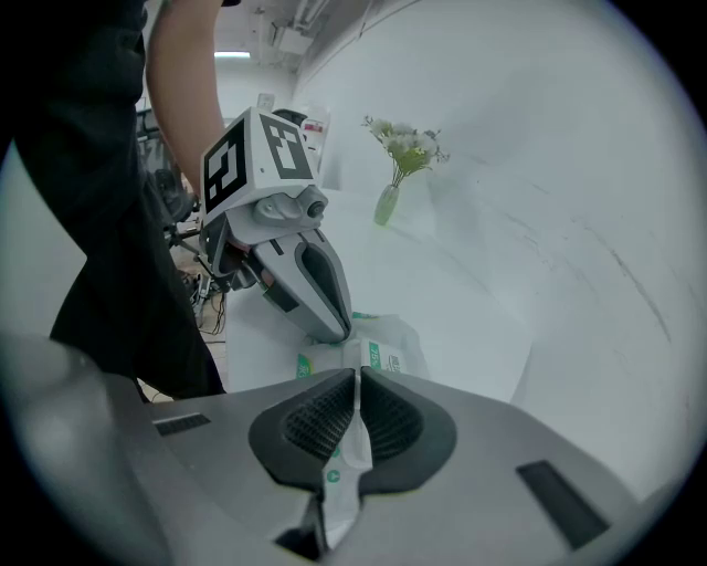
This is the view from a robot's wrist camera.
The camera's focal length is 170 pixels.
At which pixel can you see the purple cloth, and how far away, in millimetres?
There isn't a purple cloth in this view.
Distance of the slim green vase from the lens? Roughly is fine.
551 mm
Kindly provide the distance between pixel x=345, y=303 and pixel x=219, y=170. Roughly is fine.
166 mm
